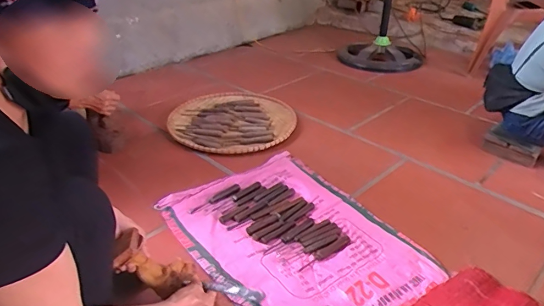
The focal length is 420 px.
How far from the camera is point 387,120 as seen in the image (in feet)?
5.647

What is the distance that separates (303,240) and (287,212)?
0.113 meters

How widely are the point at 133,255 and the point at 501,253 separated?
899mm

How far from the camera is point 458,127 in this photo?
1.612m

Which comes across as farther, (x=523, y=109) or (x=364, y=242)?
(x=523, y=109)

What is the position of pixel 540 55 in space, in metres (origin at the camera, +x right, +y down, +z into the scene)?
(0.836, -0.301, 1.296)

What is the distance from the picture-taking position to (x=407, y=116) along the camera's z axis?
1.729 metres

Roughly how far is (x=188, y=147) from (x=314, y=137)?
0.461 m

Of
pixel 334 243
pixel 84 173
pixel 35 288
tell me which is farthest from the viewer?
pixel 334 243

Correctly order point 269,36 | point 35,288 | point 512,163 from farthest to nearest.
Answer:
point 269,36
point 512,163
point 35,288

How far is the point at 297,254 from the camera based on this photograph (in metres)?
1.041

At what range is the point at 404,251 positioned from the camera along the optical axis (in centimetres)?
106.2

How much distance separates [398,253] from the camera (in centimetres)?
105.8

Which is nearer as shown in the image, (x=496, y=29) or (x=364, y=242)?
(x=364, y=242)

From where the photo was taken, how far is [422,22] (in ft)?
8.803

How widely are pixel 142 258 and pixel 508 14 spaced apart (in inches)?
78.78

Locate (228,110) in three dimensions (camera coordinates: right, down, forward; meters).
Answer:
(-0.179, -0.172, 1.708)

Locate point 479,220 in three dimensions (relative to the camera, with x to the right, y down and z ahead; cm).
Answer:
(59.3, 19.2, 119.2)

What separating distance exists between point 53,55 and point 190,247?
579 millimetres

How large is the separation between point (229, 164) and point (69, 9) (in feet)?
2.888

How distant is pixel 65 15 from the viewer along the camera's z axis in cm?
53.1

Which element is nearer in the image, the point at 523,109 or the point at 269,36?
the point at 523,109

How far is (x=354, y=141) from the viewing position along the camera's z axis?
1551 millimetres
